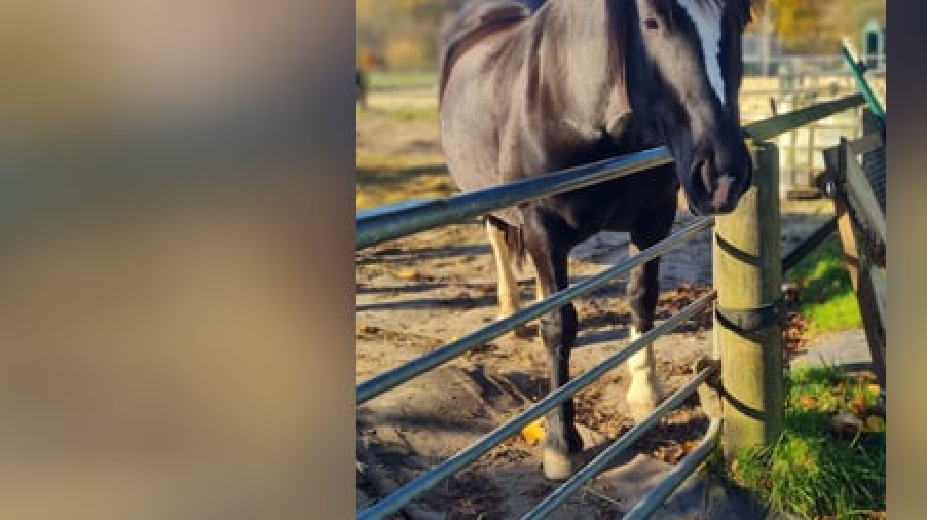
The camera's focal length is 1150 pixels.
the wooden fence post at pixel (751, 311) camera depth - 12 feet
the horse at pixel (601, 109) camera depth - 13 feet
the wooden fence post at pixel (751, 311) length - 3 feet
